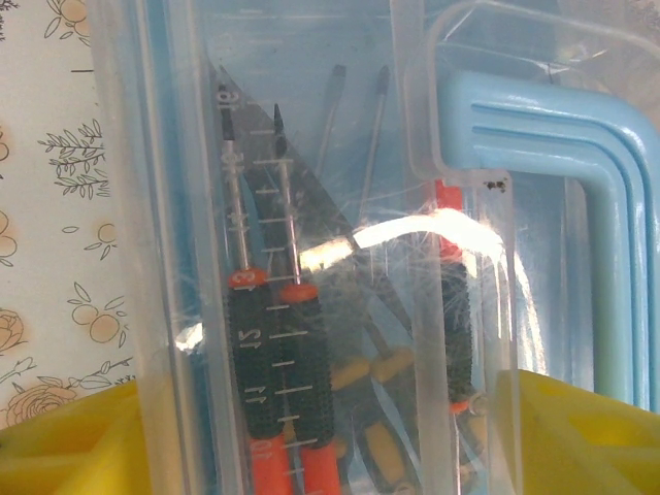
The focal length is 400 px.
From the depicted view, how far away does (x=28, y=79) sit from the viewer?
16.4 centimetres

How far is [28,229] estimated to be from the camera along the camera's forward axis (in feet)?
0.55

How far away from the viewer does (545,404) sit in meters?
0.07

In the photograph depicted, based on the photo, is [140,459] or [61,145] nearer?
[140,459]

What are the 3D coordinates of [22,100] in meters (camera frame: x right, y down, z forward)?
(-0.128, -0.061, 0.163)

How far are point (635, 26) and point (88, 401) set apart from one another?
0.35 m

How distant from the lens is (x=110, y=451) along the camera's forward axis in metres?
0.07

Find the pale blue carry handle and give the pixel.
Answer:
[611, 206]

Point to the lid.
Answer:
(187, 206)

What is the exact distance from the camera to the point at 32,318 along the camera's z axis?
0.551ft

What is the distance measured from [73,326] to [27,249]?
0.04m

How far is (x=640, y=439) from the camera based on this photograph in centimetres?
6.8

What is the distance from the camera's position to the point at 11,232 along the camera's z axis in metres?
0.16

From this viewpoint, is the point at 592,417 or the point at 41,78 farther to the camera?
the point at 41,78

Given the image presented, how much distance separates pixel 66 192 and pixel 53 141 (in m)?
0.02

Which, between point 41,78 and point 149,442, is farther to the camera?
point 41,78

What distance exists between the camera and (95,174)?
0.568 ft

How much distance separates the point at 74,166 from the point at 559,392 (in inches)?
7.53

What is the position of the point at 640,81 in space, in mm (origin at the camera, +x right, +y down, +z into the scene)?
(203, -110, 263)
